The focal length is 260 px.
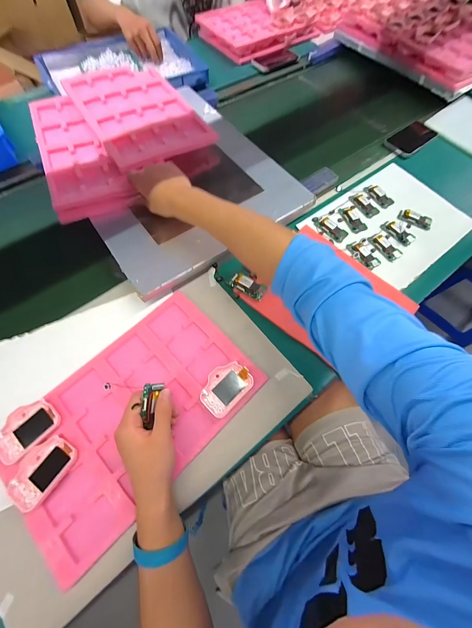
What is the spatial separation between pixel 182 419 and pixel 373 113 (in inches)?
39.45

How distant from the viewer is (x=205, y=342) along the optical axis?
0.454 metres

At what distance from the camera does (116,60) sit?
77.7 centimetres

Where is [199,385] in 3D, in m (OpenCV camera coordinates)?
(-0.060, 0.116, 0.425)

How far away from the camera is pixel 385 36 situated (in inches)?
31.32

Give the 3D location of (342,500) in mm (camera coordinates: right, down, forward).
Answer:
(190, 333, 465)

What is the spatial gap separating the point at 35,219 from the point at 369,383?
762 mm

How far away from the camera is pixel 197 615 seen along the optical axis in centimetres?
33.1

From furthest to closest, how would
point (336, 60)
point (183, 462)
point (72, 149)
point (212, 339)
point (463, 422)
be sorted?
point (336, 60)
point (72, 149)
point (212, 339)
point (183, 462)
point (463, 422)

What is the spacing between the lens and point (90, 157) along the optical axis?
56.3 centimetres

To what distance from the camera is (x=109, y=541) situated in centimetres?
34.5

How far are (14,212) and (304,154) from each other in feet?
2.440

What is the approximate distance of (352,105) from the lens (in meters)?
0.795

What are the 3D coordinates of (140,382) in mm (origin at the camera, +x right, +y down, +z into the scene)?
(-156, 113, 427)

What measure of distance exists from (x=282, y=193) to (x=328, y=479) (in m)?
0.582

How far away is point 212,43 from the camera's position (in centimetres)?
83.3

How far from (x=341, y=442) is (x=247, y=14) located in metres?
1.350

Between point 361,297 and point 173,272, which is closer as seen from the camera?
point 361,297

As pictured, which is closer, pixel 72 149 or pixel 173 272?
pixel 173 272

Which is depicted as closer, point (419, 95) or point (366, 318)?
point (366, 318)

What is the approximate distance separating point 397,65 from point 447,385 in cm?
107.7

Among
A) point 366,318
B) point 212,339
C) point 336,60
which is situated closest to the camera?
point 366,318

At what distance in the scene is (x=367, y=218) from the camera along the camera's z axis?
590 millimetres
